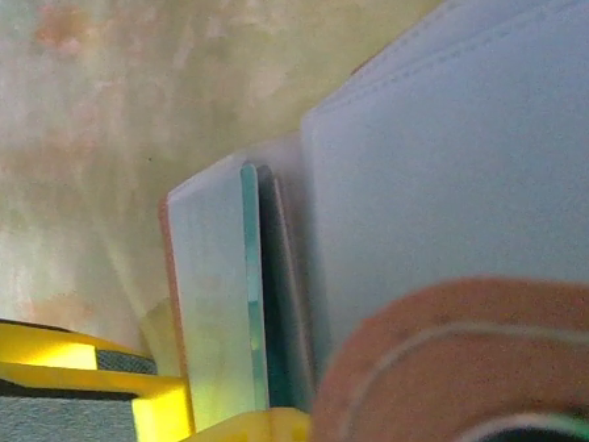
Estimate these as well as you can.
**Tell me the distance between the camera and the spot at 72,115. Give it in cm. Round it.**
~21 centimetres.

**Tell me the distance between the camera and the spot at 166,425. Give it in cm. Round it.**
~12 centimetres.

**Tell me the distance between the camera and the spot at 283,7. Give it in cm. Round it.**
~13 centimetres.

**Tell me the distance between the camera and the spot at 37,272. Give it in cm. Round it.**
~24 centimetres.

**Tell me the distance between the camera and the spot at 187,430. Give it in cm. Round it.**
~13 centimetres.

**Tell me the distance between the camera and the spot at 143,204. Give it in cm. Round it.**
~17 centimetres.

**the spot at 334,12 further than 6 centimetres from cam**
Yes.

